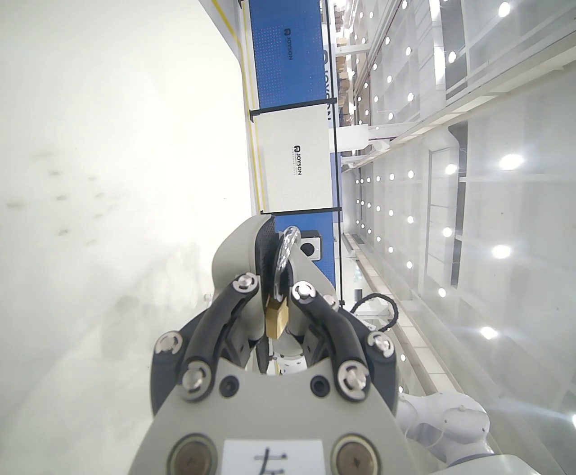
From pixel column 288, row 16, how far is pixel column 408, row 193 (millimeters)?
6672mm
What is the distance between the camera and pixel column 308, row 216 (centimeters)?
321.2cm
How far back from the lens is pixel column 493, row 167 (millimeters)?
4638mm
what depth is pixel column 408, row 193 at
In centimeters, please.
736.2cm
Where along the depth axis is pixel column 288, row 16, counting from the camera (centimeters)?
244.2cm
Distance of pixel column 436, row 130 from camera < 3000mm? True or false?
false
